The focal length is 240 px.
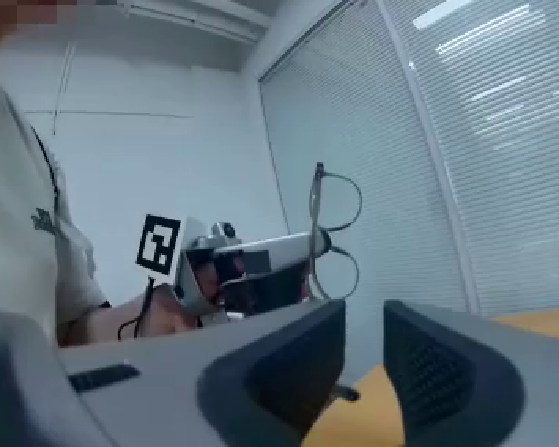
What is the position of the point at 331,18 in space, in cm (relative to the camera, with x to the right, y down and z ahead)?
(21.1, -113.4, 101.4)

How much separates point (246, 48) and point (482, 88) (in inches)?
73.71

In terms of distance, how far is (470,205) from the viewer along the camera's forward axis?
686 mm

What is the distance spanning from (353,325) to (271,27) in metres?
2.09

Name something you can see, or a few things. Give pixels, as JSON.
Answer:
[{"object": "glasses", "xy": [331, 225]}]

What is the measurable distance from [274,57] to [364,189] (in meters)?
1.13

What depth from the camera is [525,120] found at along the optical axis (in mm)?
453

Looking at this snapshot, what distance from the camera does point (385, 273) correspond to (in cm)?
107.1

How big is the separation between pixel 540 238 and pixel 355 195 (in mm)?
827

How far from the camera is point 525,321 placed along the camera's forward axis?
0.48 metres

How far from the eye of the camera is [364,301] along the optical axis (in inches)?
47.74

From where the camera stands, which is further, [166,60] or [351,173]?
[166,60]

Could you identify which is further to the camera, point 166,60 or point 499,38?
point 166,60

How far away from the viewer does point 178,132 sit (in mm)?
1607

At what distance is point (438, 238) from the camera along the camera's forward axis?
0.81 metres

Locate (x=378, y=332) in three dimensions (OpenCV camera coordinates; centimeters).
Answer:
(49.7, 61.2, 118.1)

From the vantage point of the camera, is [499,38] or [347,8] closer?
[499,38]

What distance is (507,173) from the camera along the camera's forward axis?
548 mm
